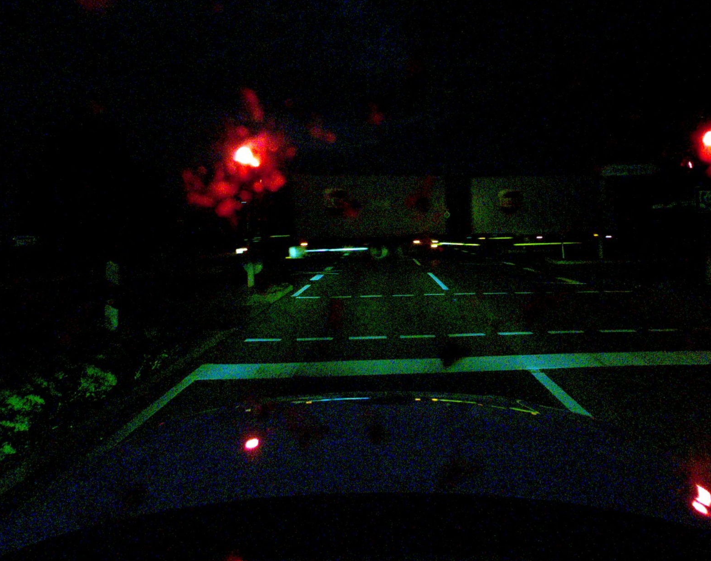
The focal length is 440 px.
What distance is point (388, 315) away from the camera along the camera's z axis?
774 centimetres

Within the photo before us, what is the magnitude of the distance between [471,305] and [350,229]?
476 inches

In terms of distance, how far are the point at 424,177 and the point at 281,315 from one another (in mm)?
14639

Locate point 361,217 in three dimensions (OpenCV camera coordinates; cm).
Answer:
(29, -282, 2010)

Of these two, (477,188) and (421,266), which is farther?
(477,188)

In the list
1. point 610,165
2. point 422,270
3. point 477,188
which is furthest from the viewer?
point 477,188

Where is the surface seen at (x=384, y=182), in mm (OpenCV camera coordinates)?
(1330, -4526, 20275)

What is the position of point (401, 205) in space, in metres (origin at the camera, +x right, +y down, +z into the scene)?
(2.18, -3.45, 20.55)

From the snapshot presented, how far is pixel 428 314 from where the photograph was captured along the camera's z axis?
25.5ft

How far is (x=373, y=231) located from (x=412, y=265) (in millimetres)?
3537

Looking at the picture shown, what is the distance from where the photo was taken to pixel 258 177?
34.9 feet

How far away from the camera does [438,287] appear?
432 inches

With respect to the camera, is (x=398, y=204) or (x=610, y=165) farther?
(x=398, y=204)

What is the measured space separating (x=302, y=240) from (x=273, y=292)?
33.6 ft

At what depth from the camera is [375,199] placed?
20201 mm

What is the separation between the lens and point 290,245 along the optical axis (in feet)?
65.0

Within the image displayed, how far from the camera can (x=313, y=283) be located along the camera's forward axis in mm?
12688

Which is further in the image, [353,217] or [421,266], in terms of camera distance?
[353,217]

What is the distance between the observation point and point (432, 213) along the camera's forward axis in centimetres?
2100

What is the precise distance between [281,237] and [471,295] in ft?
37.6

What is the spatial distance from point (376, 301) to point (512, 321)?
296 centimetres

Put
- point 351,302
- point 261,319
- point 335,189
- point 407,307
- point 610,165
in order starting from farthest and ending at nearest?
point 335,189 > point 610,165 > point 351,302 > point 407,307 > point 261,319

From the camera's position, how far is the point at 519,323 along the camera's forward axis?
6.75 meters
